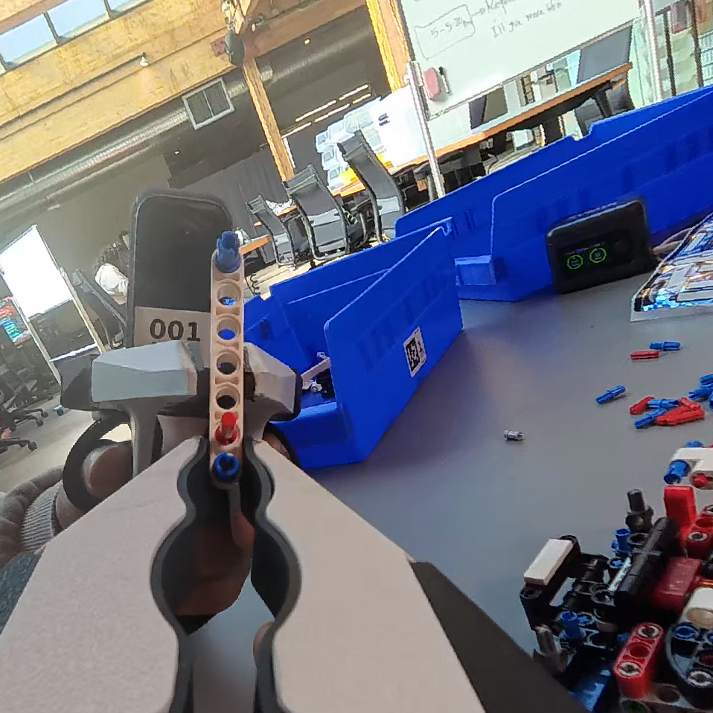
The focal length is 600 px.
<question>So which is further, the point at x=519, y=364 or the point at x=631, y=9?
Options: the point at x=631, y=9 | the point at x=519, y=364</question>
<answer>the point at x=631, y=9</answer>
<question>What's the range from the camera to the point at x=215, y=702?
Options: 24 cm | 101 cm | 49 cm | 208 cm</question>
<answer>24 cm</answer>
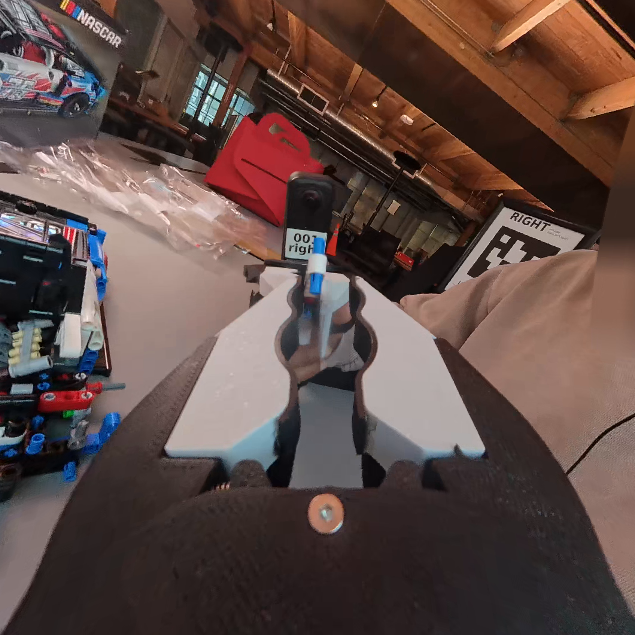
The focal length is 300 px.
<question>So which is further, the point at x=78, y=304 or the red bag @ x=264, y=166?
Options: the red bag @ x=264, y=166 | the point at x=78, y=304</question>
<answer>the red bag @ x=264, y=166</answer>
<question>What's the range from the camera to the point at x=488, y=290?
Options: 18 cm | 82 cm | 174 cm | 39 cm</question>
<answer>39 cm</answer>
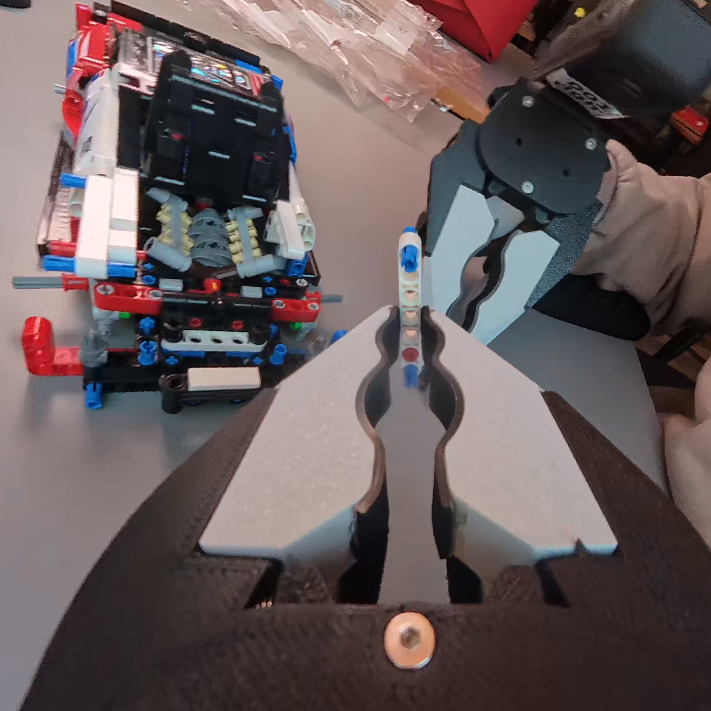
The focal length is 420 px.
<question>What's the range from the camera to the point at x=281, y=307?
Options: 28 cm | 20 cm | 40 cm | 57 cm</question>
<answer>20 cm</answer>
